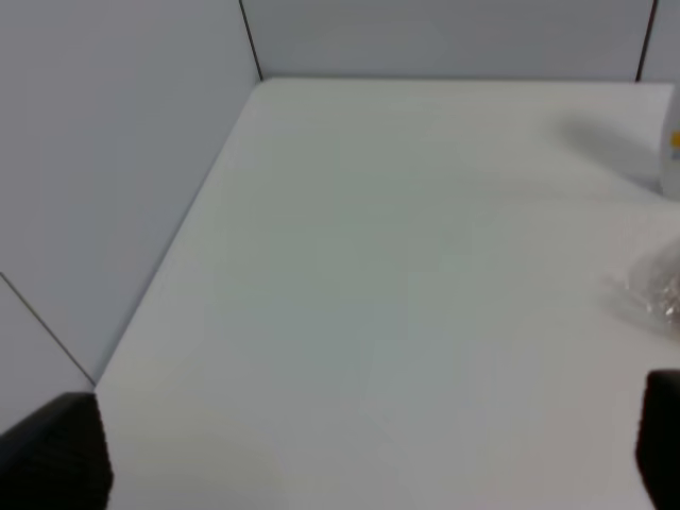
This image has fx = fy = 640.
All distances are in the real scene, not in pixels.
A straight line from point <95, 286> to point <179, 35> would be 235 mm long.
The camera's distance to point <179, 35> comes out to 569 mm.
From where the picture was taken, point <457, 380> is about 436 mm away.
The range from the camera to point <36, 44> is 406 mm.
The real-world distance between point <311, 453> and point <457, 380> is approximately 108 mm.
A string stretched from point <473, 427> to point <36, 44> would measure 364 mm.
